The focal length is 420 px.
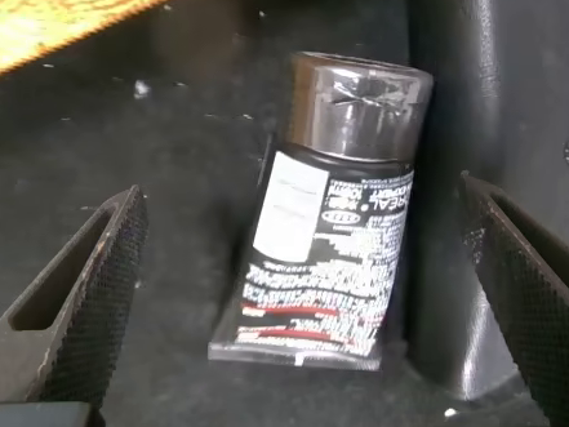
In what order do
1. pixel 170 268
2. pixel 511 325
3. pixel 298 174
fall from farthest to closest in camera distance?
pixel 170 268, pixel 298 174, pixel 511 325

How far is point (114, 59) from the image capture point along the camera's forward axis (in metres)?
0.152

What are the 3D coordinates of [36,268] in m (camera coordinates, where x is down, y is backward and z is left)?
(0.023, -0.167, 0.102)

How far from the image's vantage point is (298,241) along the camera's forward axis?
14.0 cm

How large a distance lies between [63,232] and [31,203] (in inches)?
0.66

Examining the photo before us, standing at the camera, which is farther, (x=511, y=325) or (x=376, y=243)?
(x=376, y=243)

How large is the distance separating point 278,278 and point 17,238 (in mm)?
107

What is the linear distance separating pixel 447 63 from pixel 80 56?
12.9 centimetres

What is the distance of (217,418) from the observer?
0.620ft

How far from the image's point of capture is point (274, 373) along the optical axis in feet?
0.611

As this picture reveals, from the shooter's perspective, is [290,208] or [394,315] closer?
[290,208]

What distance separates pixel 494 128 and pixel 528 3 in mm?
38

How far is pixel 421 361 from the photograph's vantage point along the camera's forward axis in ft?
0.549

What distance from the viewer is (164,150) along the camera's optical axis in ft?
0.528

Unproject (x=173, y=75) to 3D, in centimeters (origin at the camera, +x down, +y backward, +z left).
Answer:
(-5.2, -15.5, 4.2)

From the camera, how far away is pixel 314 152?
0.126 metres

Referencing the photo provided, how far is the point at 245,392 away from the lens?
18.7 cm

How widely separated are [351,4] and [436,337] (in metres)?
0.128

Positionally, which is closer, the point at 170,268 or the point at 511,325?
the point at 511,325

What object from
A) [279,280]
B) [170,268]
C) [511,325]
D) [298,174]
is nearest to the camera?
[511,325]

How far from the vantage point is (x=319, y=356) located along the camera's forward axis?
0.184m

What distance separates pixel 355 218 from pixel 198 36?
8.9cm

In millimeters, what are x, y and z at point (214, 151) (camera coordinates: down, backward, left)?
(-24, -163, 27)
